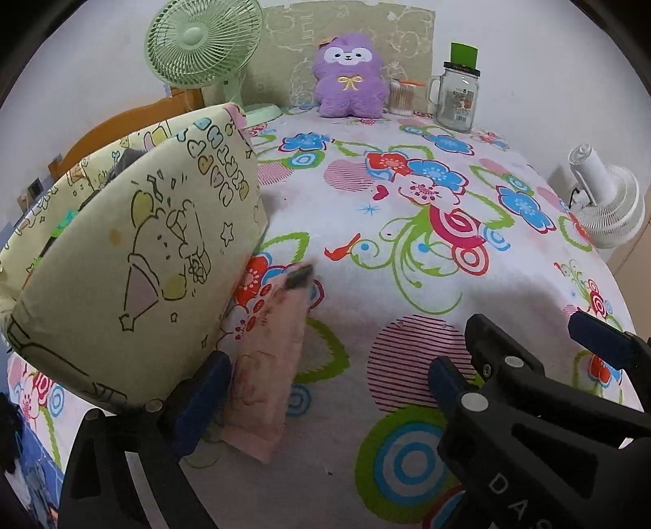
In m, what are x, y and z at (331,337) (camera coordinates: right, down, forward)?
(0.002, 0.027, 0.126)

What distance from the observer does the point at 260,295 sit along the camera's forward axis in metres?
0.144

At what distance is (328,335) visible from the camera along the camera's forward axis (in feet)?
0.417

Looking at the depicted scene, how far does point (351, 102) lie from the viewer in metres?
0.360

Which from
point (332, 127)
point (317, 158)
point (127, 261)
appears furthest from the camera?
point (332, 127)

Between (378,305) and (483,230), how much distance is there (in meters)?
0.122

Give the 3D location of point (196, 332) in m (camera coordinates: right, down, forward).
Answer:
(-0.060, 0.022, 0.102)

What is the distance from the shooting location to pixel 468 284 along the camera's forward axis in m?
0.143

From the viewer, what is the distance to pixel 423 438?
9.1 cm

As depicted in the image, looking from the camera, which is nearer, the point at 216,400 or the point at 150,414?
the point at 150,414

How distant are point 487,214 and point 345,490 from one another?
0.769 ft

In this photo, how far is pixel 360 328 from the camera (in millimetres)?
128

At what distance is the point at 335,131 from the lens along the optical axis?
0.327 metres

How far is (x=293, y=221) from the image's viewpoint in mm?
187

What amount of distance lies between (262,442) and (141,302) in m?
0.074

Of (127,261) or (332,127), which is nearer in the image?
(127,261)

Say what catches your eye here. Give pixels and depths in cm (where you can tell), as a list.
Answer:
- fan (204, 41)
- swab tub (402, 97): 38.0 cm
- folded cloth (265, 366): 10.2 cm
- jar (458, 98): 31.4 cm
- desk (407, 285): 14.5 cm
- cushion (134, 252): 6.2 cm

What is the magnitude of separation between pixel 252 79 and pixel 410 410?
2.210ft
